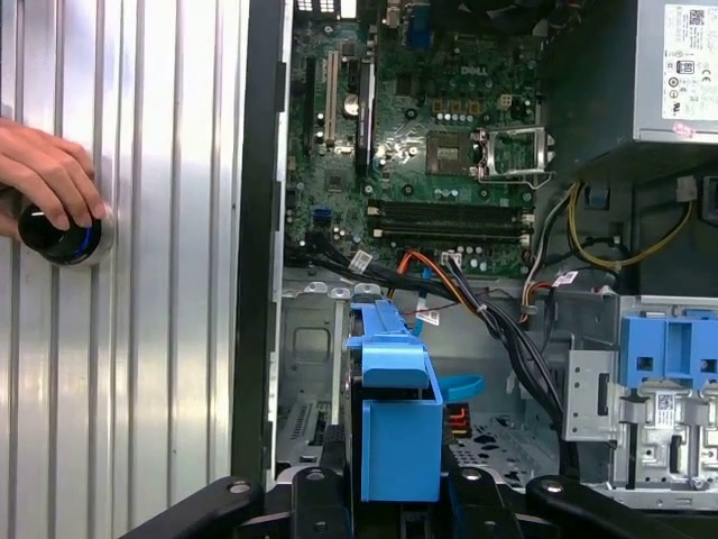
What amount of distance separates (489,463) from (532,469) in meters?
0.032

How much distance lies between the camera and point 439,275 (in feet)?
1.269

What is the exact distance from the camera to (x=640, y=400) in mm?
291

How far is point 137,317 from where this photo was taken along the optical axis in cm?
44.9

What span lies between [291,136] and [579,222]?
0.989ft

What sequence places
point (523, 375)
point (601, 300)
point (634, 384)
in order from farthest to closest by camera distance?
1. point (523, 375)
2. point (601, 300)
3. point (634, 384)

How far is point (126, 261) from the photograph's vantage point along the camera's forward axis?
44.8 cm

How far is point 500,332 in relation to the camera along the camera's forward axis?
37.5 cm

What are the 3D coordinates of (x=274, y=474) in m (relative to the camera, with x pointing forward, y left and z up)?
(0.283, 0.053, -0.128)

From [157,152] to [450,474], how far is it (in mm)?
439

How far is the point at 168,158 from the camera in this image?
1.474 feet

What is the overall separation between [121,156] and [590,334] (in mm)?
459

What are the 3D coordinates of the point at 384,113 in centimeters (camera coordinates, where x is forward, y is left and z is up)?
(43.6, -2.7, 15.8)

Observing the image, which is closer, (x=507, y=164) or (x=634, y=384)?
(x=634, y=384)

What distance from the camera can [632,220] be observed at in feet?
1.472

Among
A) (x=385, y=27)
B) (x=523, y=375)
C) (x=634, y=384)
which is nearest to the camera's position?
(x=634, y=384)

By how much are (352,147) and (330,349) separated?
7.93 inches

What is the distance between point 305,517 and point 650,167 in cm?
39.7

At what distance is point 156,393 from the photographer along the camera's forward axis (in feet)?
1.475

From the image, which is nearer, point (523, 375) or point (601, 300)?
point (601, 300)

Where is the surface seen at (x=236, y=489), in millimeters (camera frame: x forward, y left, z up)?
(108, 29, -52)

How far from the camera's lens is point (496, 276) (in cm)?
44.4

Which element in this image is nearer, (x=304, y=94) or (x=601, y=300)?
(x=601, y=300)
